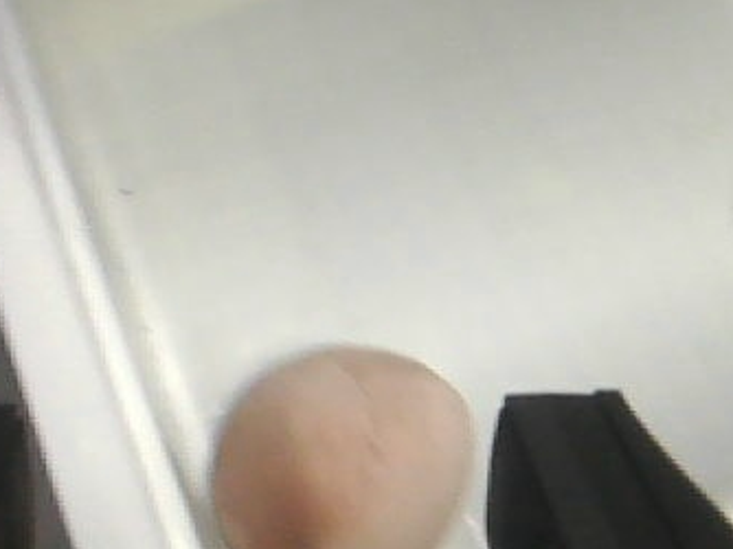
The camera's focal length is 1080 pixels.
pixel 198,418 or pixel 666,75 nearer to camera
pixel 198,418
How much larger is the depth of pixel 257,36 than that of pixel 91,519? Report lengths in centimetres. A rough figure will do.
about 26 centimeters
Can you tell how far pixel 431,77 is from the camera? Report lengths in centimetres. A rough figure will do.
about 44 centimeters
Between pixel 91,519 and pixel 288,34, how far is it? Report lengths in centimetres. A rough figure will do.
about 29 centimeters
